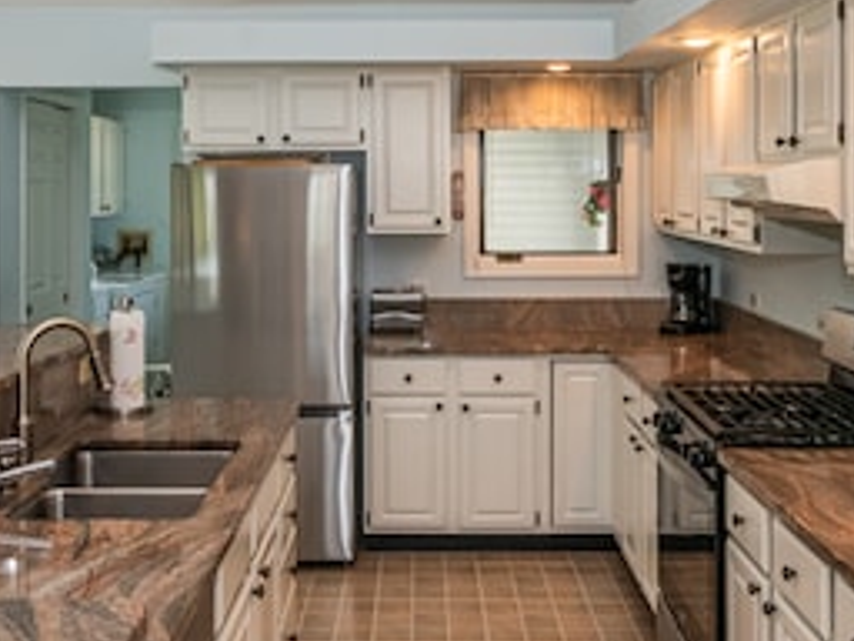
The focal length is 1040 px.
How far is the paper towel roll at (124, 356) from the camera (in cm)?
295.1
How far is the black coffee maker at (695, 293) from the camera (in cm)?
470.7
